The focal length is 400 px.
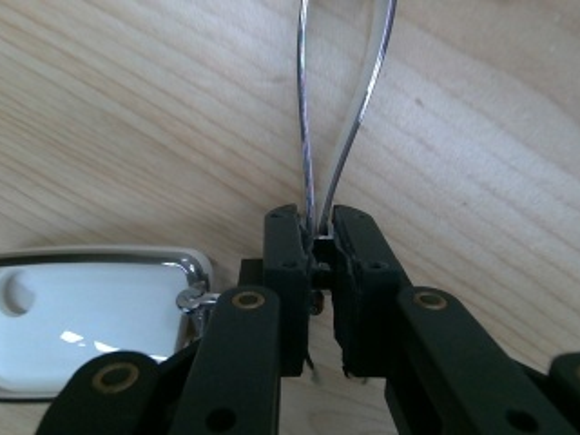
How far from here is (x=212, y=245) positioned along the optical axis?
0.11 m

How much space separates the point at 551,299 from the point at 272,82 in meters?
0.10

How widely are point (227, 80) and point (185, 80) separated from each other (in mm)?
11

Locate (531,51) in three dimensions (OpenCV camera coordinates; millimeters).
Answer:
(65, -44, 106)

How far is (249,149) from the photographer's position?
10.9 cm

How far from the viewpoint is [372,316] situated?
7.5cm

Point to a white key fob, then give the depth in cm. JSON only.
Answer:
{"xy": [77, 319], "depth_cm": 11.2}

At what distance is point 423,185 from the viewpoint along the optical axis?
0.11 m

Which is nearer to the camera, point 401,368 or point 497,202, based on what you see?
point 401,368

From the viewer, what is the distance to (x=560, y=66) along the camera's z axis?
4.18 inches

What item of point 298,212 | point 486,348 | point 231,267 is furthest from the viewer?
point 231,267

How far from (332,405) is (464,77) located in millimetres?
101

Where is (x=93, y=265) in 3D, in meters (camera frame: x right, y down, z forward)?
(-0.056, 0.014, 0.111)

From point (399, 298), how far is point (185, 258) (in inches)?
2.41

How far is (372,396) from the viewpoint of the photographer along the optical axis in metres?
0.12

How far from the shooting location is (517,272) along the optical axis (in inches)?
4.45

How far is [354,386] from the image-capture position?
0.12 meters

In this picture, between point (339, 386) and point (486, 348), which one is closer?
point (486, 348)

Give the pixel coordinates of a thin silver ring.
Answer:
(341, 100)
